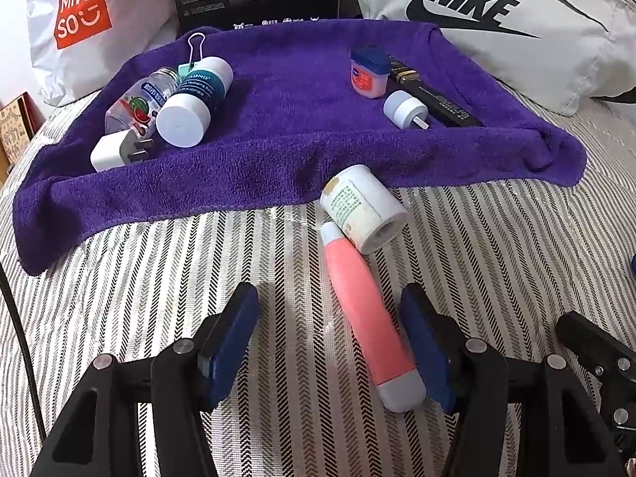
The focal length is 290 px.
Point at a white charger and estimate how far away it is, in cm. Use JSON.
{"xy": [113, 153], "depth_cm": 14.5}
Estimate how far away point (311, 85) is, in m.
0.22
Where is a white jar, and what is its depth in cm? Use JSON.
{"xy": [363, 208], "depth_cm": 12.0}
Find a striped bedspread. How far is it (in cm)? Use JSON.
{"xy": [144, 288], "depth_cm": 12.3}
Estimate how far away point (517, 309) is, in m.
0.12
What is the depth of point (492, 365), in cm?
6.3
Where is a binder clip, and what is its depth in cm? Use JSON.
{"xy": [194, 48], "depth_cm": 21.8}
